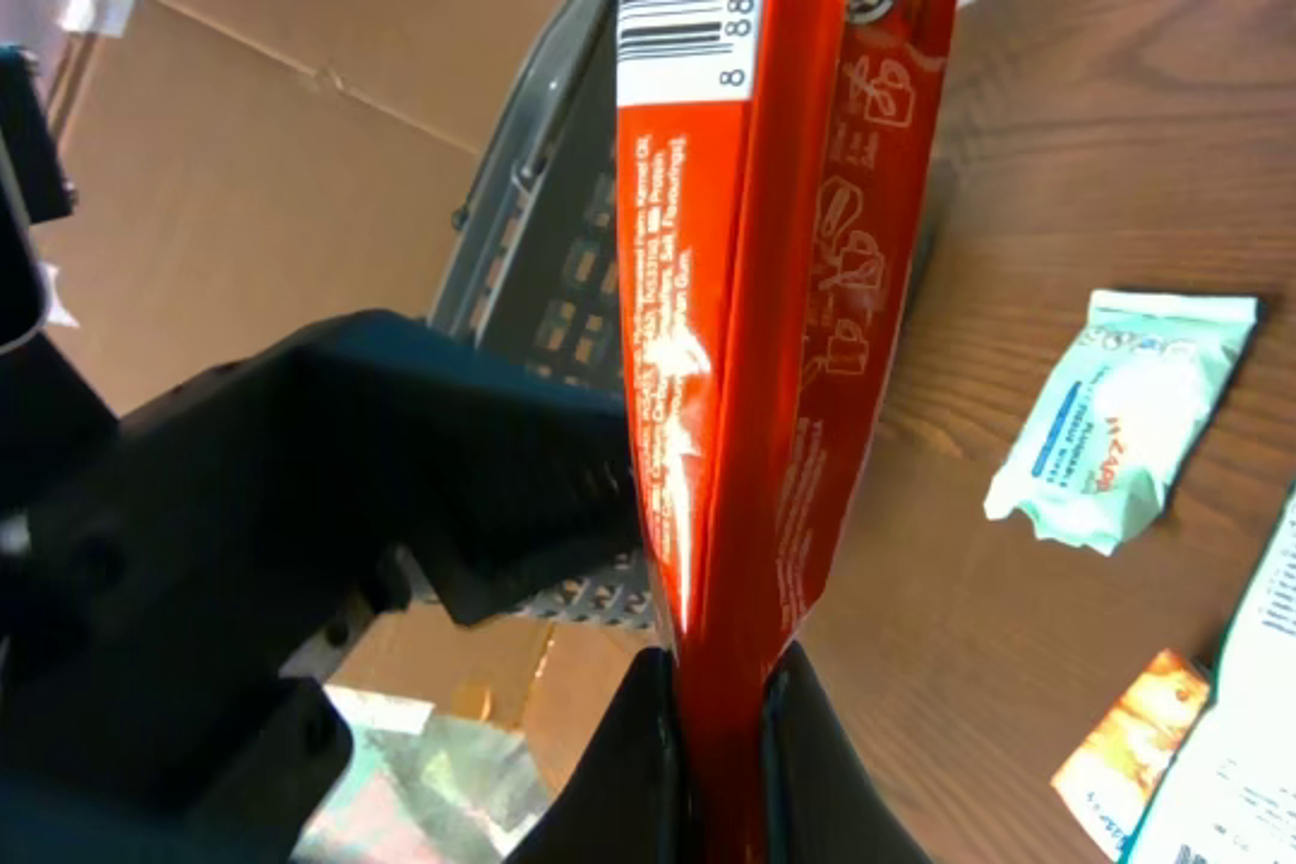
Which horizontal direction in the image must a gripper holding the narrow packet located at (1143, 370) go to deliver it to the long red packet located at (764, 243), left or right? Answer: Left.
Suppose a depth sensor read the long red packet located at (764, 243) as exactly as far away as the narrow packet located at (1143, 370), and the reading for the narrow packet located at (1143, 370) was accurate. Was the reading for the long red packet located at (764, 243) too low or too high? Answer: Too high.
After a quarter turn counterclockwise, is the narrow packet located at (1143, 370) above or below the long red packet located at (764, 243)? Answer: Above.
